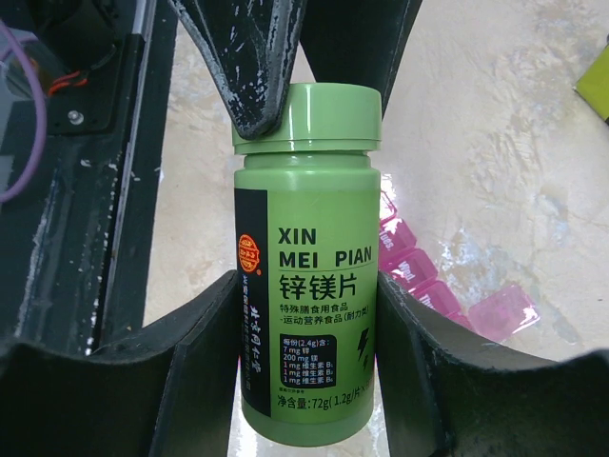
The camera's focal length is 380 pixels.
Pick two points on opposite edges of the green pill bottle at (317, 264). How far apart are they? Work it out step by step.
Real span ≈ 4.6 cm
Edges: (237, 264), (377, 264)
Span in the image = 377 − 237 = 140 px
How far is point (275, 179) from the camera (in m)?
0.11
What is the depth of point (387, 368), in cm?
11.6
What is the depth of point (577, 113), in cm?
33.3
